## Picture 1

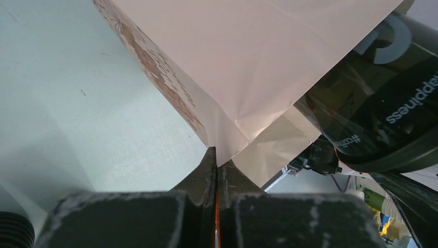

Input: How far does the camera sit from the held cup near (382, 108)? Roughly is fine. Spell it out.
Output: four inches
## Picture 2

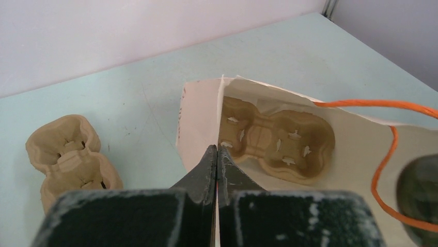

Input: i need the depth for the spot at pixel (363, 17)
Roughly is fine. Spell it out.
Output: twenty-nine inches
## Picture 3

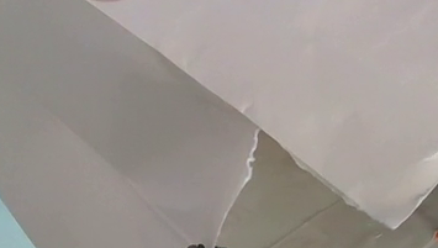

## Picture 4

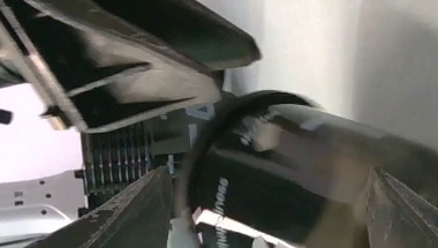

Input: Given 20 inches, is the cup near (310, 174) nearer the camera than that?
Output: yes
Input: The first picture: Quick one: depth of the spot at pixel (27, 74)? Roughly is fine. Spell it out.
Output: twelve inches
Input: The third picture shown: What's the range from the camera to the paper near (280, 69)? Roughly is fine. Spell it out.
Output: five inches
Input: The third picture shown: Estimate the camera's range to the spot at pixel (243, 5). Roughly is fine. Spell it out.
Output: six inches
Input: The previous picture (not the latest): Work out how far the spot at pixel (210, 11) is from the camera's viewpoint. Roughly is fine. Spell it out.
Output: six inches
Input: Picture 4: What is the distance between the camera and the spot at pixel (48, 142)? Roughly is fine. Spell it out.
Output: thirty-five inches
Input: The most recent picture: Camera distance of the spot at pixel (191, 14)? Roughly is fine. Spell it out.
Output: ten inches
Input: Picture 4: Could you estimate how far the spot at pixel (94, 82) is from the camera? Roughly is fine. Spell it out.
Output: nine inches
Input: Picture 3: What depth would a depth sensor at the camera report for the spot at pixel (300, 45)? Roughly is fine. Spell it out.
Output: five inches
